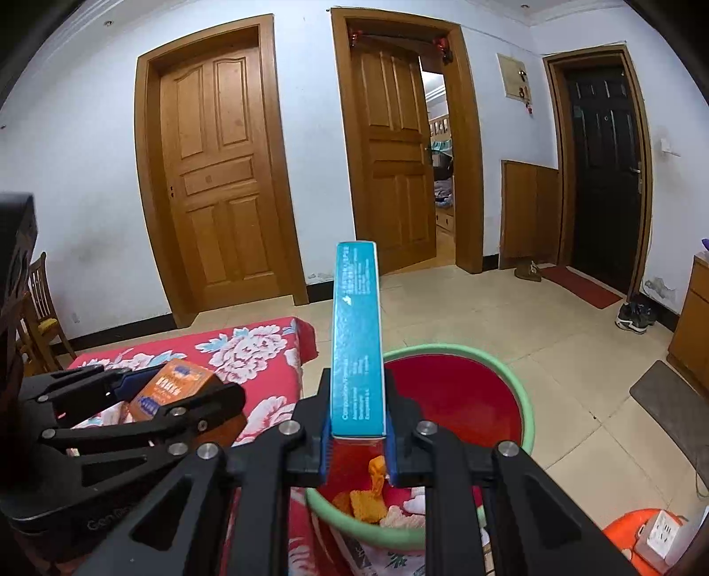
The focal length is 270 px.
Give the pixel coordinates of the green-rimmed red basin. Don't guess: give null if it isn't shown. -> column 465, row 399
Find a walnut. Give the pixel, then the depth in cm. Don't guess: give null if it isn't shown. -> null
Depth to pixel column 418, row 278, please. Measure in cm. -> Roughly 195.3 centimetres
